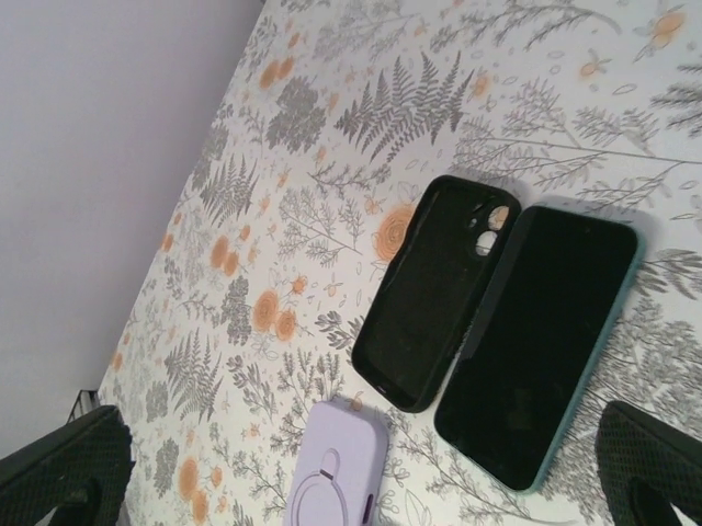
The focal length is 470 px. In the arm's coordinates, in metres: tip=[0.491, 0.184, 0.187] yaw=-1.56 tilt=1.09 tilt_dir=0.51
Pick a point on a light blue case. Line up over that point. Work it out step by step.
Light blue case: at (501, 271)
Spot straight below the gripper: (637, 466)
Gap right in the picture ≈ -0.046 m
Gap up in the picture ≈ 0.108 m
Picture right, in the arm's axes = (cos(yaw), sin(yaw)) = (cos(-1.56), sin(-1.56)) = (0.011, -1.000)
Picture up, in the arm's axes = (-sin(yaw), cos(yaw)) = (1.000, 0.011)
Move = gap right * picture right + gap up * picture up = -0.046 * (0.011, -1.000) + 0.108 * (1.000, 0.011) = (0.107, 0.047) m
Target = tip + move = (0.491, 0.184) + (0.107, 0.047) = (0.598, 0.231) m
Distance to move = sqrt(0.107^2 + 0.047^2) = 0.117 m
Lined up before the move (within 0.02 m)? 0.117 >= 0.02, so no
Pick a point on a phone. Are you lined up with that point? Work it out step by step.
Phone: at (573, 252)
Spot straight below the gripper: (637, 466)
Gap right in the picture ≈ -0.004 m
Gap up in the picture ≈ 0.104 m
Picture right, in the arm's axes = (cos(yaw), sin(yaw)) = (cos(-1.56), sin(-1.56)) = (0.011, -1.000)
Picture up, in the arm's axes = (-sin(yaw), cos(yaw)) = (1.000, 0.011)
Move = gap right * picture right + gap up * picture up = -0.004 * (0.011, -1.000) + 0.104 * (1.000, 0.011) = (0.104, 0.005) m
Target = tip + move = (0.491, 0.184) + (0.104, 0.005) = (0.595, 0.189) m
Distance to move = sqrt(0.104^2 + 0.005^2) = 0.104 m
Lined up (within 0.02 m)? 0.104 >= 0.02, so no
